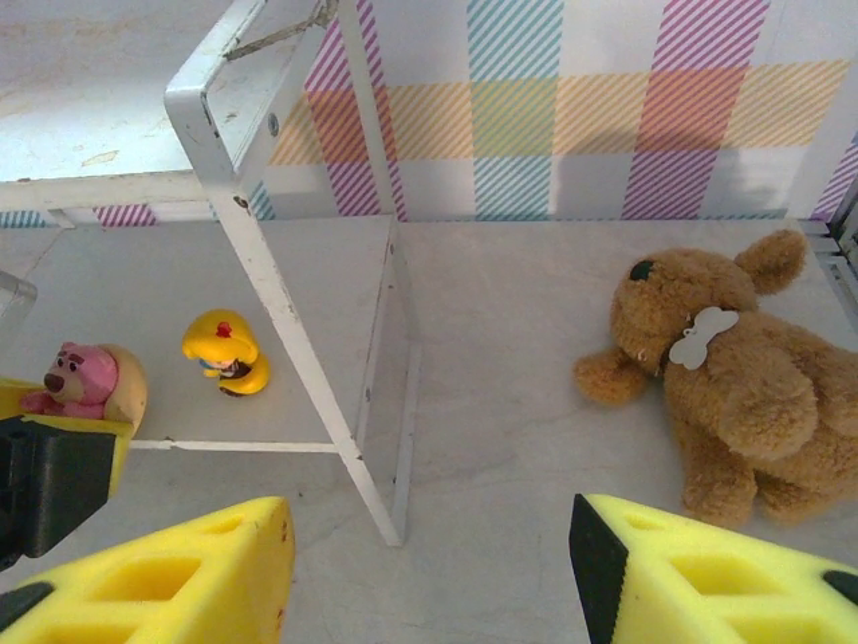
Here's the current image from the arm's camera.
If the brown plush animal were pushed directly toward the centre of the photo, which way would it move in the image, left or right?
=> left
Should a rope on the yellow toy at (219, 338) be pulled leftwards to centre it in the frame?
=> no
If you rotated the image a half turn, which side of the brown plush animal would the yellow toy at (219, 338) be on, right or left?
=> right
